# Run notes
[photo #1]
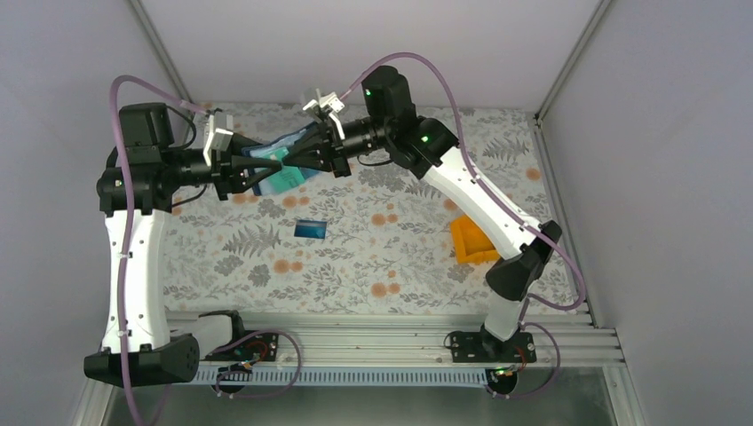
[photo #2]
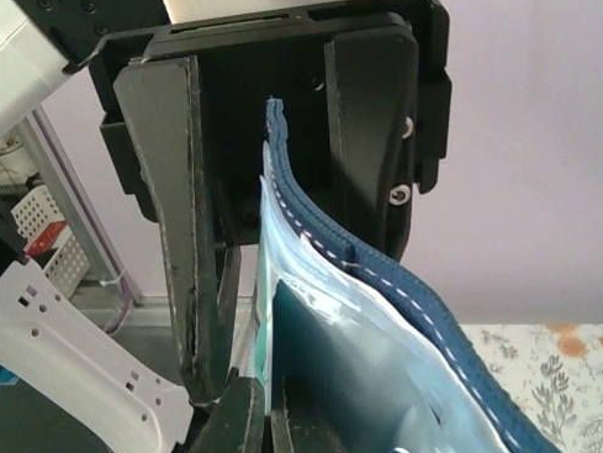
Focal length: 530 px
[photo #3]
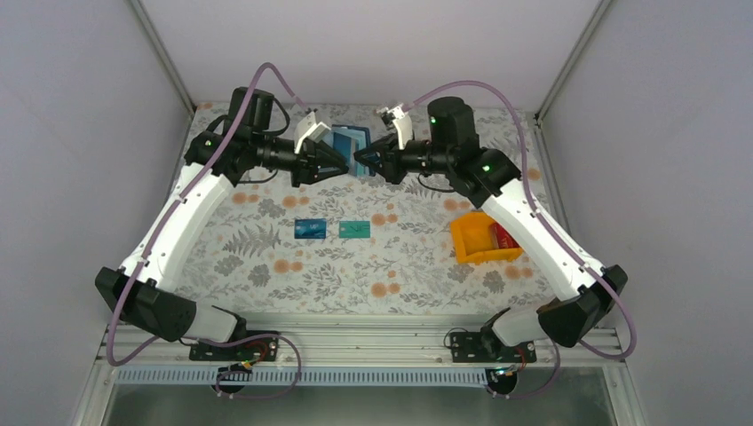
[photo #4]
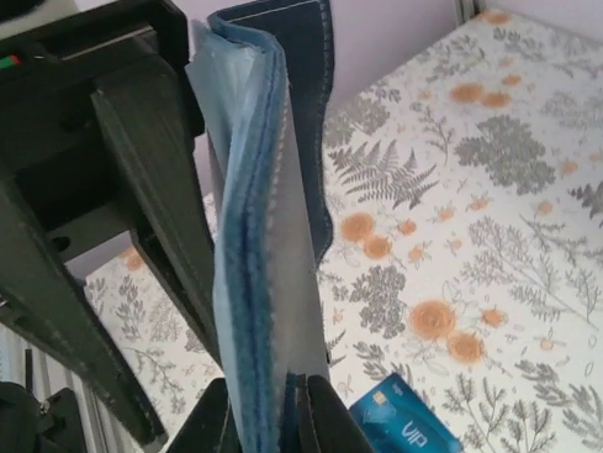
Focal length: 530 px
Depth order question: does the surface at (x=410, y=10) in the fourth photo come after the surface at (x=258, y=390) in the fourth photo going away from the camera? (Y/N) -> Y
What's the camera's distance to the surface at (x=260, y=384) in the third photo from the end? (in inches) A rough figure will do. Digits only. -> 4
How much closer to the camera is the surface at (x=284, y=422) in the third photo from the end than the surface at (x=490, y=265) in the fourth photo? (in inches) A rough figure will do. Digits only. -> 18
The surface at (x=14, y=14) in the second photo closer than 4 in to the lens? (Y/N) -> N
